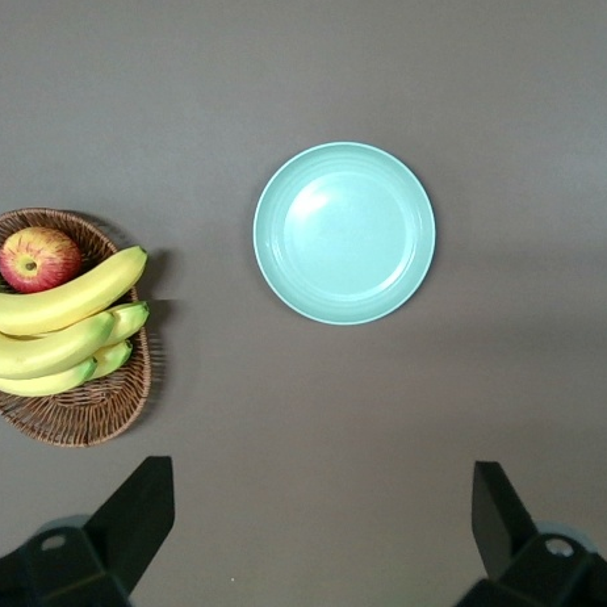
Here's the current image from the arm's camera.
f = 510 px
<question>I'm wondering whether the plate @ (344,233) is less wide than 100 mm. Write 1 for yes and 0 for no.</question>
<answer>0</answer>
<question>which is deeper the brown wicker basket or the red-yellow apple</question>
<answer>Of the two, the brown wicker basket and the red-yellow apple, the farther is the brown wicker basket.</answer>
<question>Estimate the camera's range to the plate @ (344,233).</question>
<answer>Relative to the camera, the plate @ (344,233) sits at a depth of 576 mm.</answer>
